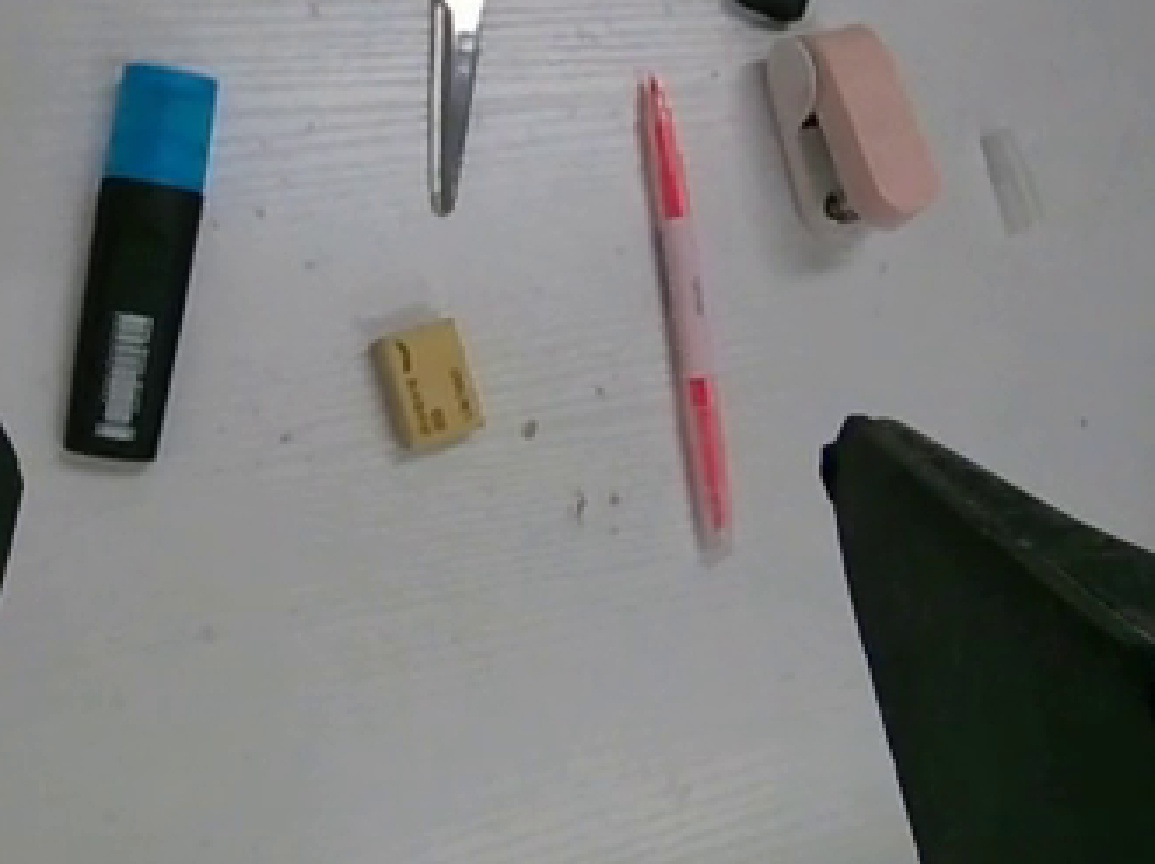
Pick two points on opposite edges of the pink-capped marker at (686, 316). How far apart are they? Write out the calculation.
Actual size ≈ 14.4 cm
Endpoints: (654, 78), (719, 552)
Apparent size = √((719 − 654)² + (552 − 78)²) = 478 px
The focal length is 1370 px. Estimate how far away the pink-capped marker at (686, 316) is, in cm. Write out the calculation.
Distance from the camera = focal length × actual size ÷ apparent size = 1370 × 14.4 ÷ 478 = 41.3 cm
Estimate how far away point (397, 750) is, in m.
0.376
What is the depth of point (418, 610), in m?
0.382
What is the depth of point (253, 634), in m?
0.369
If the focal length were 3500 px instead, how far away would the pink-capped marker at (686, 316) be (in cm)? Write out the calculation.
Distance from the camera = focal length × actual size ÷ apparent size = 3500 × 14.4 ÷ 478 = 105.4 cm
